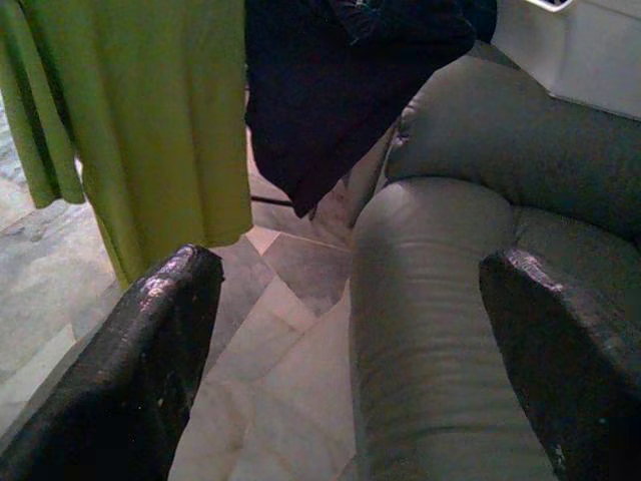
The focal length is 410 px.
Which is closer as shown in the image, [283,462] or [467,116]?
[467,116]

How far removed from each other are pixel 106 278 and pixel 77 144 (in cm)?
53.5

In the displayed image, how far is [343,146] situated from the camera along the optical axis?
0.567 meters

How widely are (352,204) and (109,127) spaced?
70.0 cm

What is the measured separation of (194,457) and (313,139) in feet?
1.983

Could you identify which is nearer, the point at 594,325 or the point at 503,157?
the point at 594,325

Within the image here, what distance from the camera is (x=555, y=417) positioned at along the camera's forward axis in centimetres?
7.4

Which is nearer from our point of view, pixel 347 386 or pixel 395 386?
pixel 395 386

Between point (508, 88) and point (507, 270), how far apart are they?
0.674 meters

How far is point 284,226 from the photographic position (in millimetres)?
1164

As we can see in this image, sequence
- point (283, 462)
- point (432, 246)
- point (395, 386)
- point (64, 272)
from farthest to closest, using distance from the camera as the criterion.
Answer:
point (64, 272) → point (283, 462) → point (432, 246) → point (395, 386)

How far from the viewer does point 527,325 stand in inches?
3.23

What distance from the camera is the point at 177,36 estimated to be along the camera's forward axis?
51.6cm

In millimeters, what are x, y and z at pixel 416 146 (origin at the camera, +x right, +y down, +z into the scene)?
(149, -141, 636)

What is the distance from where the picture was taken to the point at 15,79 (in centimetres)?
38.2

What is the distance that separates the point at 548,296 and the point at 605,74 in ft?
2.605

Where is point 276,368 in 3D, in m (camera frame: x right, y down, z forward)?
(-0.094, 0.282, 0.871)

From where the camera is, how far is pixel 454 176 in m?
0.659

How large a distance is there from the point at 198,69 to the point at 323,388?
653 mm

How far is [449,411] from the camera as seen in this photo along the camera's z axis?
431 millimetres

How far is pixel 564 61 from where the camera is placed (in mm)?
683

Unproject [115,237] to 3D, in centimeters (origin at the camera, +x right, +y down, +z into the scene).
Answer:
(-29.8, 0.2, 58.8)

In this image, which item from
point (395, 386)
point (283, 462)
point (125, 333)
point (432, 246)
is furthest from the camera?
point (283, 462)
